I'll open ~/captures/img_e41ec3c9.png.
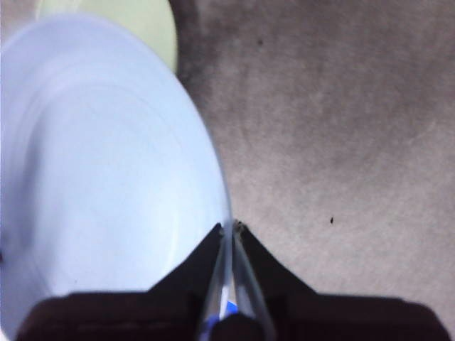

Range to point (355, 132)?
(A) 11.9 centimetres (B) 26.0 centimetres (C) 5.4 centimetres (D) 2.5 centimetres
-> B
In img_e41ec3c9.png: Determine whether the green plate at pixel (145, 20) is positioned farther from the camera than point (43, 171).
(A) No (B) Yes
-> B
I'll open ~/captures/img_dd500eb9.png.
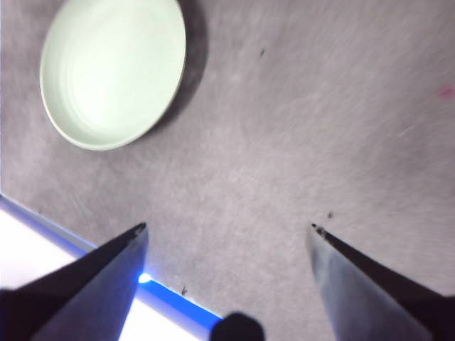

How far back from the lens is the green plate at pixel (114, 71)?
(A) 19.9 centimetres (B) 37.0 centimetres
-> B
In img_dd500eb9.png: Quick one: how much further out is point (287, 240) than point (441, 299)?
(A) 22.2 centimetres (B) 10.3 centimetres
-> A
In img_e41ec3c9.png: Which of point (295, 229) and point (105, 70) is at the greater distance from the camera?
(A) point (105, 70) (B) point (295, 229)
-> B
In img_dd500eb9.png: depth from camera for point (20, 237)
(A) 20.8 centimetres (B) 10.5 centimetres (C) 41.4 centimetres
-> C
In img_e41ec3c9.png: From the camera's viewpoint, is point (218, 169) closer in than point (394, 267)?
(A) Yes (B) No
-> A
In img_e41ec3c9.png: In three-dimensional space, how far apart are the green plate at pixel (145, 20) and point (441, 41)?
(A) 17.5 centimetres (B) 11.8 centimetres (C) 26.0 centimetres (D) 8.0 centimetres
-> C
